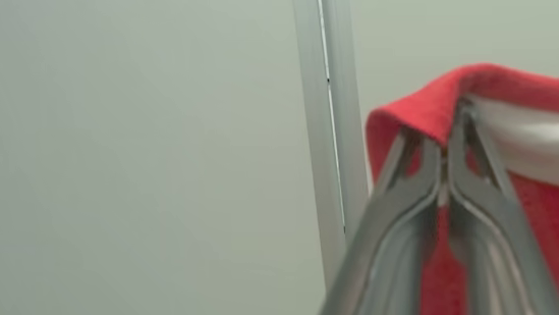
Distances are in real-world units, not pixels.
Query: Give an estimate of the distance between the spot at pixel (159,218) and the spot at pixel (281,6).
Result: 294 mm
Query: the depth at the wall at (30,43)?
Result: 632 mm
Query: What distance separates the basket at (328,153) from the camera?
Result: No basket in view, so I can't say.
